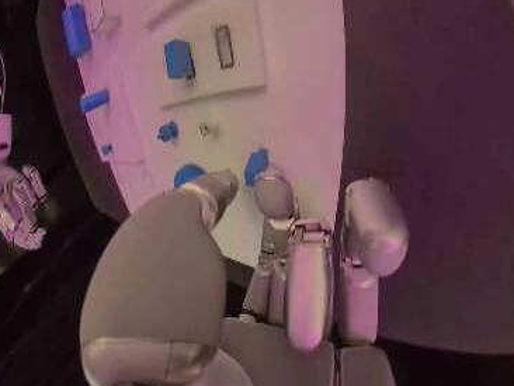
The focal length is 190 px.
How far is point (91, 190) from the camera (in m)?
0.515
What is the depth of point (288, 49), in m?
0.102
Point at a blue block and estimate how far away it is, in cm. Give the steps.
Pixel: (177, 52)
Opposite edges: (175, 39), (182, 78)
Size in the image = √((182 − 175)² + (78 − 39)²) = 40 px
Real size ≈ 2.5 cm
Depth = focal length × real size ÷ size in the image = 190 × 2.5 ÷ 40 = 11.9 cm
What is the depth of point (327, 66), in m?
0.095
